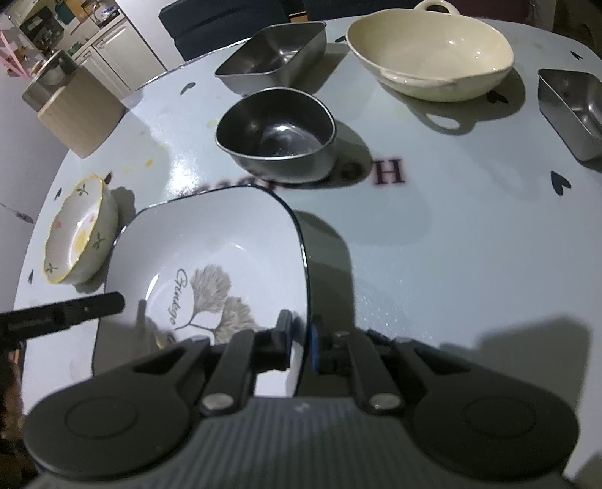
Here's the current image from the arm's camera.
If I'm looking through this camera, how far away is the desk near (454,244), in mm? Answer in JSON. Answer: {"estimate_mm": 184}
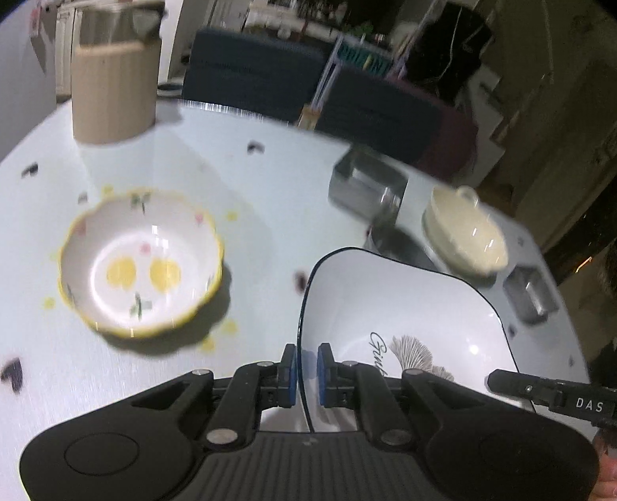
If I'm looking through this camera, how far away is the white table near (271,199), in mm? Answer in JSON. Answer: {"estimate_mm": 379}
